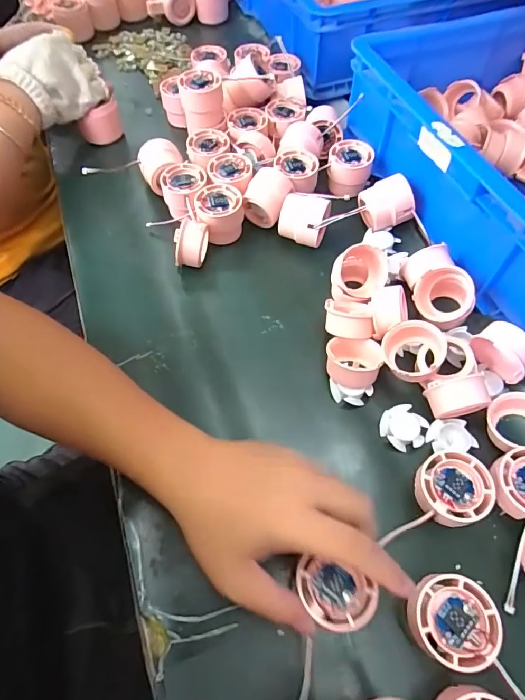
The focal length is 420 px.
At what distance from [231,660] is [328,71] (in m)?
0.71

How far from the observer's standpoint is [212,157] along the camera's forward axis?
0.51m

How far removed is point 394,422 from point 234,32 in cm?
77.9

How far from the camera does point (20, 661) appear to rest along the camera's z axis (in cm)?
28.5

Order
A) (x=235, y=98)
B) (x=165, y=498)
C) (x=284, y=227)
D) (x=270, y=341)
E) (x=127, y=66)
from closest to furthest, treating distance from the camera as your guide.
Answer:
(x=165, y=498) < (x=270, y=341) < (x=284, y=227) < (x=235, y=98) < (x=127, y=66)

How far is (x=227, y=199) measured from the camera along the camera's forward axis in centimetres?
47.4

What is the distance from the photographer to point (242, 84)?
54.5cm

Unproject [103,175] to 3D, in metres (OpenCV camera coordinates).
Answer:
(-0.198, -0.217, 0.518)

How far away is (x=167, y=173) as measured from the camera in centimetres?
49.7

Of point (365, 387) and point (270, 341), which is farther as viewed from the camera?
point (270, 341)

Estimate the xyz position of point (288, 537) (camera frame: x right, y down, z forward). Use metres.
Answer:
(0.016, 0.115, 0.255)

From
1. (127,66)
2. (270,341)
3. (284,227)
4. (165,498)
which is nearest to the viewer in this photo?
(165,498)

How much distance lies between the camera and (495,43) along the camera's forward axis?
542mm

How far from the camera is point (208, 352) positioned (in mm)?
421

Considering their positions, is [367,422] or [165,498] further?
[367,422]

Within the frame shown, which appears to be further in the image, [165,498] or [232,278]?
[232,278]

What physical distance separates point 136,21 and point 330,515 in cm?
94.1

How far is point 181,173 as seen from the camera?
0.50 meters

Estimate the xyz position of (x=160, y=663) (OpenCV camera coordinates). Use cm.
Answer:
(-7.2, 22.2, 29.5)

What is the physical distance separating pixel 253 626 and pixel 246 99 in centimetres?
60.1

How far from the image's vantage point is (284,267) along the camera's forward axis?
18.94 inches

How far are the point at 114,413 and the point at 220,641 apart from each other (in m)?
0.18

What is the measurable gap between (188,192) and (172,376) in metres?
0.22
